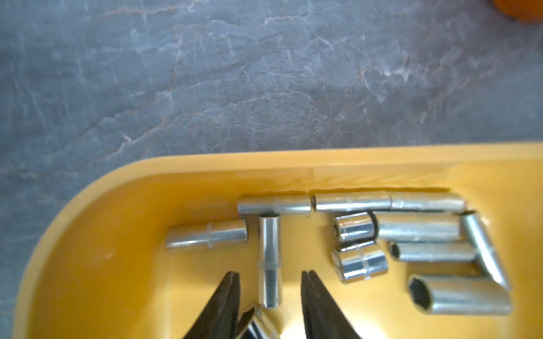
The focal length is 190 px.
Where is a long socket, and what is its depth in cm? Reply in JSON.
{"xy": [270, 284], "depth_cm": 11.2}
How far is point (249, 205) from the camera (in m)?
0.12
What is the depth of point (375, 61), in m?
0.14
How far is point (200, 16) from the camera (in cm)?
14.4
